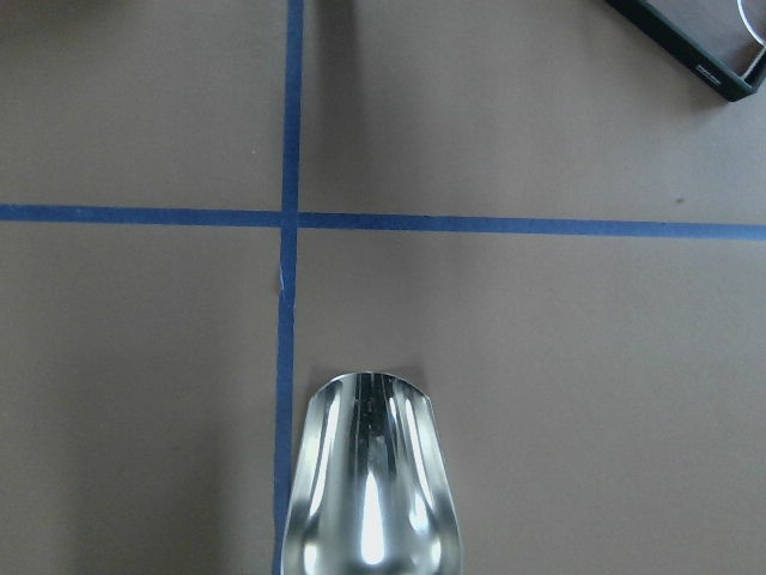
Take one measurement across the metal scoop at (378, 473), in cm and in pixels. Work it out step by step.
Physical size ≈ 8.9 cm
Edge pixels: (296, 473), (445, 473)
Size in the image = 445 - 296 = 149 px
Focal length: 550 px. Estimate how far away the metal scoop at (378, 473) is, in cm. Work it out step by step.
Distance = focal length · physical size / size in the image = 550 · 8.9 / 149 = 32.9 cm
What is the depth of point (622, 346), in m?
0.366
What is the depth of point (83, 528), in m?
0.320
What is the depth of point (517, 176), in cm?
36.5
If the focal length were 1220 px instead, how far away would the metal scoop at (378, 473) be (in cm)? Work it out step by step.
Distance = focal length · physical size / size in the image = 1220 · 8.9 / 149 = 72.9 cm
